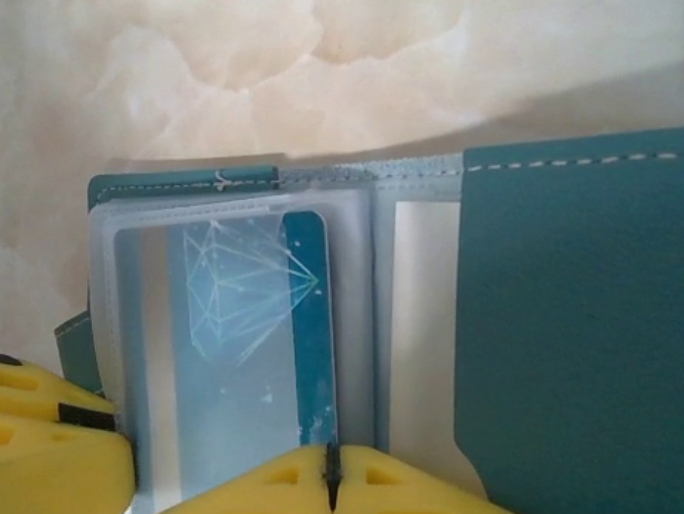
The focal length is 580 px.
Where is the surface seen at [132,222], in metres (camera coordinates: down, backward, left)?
(-0.007, -0.120, 0.043)

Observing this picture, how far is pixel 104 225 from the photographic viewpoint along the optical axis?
12.4 cm

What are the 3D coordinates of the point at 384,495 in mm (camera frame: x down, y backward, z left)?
(30, -73, -5)

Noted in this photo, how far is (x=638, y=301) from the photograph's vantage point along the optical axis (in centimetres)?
6.9

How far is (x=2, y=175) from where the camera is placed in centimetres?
17.8

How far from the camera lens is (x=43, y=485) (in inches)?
3.97

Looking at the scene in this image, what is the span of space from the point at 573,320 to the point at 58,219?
0.140 m

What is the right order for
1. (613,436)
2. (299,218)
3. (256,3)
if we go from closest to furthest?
(613,436) < (299,218) < (256,3)

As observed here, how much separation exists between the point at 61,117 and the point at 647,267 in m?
0.149

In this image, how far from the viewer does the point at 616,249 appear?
0.070 metres

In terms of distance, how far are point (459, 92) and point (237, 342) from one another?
0.187 ft

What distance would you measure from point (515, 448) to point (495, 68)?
0.055m

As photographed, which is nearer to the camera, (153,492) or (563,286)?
(563,286)

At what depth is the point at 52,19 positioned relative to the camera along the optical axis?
0.159 meters

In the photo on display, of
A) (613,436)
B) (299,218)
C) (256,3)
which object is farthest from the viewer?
(256,3)

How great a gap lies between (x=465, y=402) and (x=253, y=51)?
79 millimetres

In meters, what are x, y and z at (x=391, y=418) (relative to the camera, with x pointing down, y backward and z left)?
(0.026, -0.094, -0.008)

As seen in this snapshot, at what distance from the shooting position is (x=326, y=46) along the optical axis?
0.350 feet

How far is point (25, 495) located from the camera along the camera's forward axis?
0.320 feet

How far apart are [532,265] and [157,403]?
0.080 meters

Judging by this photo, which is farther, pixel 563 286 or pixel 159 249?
pixel 159 249

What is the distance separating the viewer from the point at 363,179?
0.328ft

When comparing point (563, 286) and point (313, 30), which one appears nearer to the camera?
point (563, 286)
